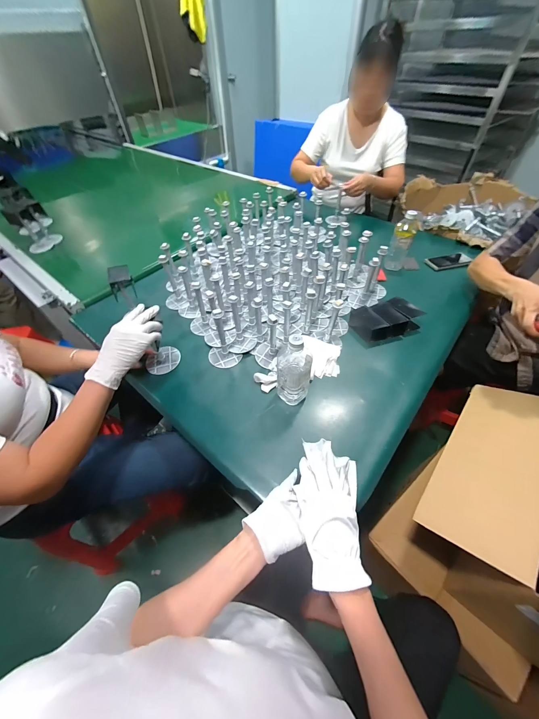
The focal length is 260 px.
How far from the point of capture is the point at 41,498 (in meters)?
0.49

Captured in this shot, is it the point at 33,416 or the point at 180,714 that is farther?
the point at 33,416

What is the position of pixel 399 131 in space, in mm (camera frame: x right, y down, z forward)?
(608, -1067, 1240)

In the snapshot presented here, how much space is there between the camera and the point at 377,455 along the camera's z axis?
1.855 feet

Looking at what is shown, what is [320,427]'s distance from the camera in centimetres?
60.8

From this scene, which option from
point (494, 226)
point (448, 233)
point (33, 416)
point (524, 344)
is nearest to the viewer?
point (33, 416)

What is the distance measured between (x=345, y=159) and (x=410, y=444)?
1.41m

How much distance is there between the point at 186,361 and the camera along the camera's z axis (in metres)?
0.74

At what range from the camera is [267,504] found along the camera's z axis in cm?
43.8

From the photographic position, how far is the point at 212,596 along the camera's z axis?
0.37 metres

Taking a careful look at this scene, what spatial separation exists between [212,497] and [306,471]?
2.812 feet

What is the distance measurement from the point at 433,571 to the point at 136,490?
0.83 metres

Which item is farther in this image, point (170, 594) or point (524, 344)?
point (524, 344)

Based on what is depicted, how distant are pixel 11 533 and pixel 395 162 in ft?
6.43

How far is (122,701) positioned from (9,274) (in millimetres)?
1506

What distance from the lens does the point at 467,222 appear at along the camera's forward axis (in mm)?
1438

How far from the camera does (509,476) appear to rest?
21.64 inches

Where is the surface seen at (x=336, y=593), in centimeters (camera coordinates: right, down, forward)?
(9.6, 33.4, 37.8)

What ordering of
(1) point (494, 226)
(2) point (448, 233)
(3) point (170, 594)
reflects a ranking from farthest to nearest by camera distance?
1. (1) point (494, 226)
2. (2) point (448, 233)
3. (3) point (170, 594)

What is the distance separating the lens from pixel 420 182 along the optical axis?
60.03 inches

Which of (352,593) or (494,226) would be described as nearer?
(352,593)

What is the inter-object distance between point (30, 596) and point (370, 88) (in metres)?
2.58

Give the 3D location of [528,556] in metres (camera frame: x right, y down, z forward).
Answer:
(0.474, 0.360, 0.485)
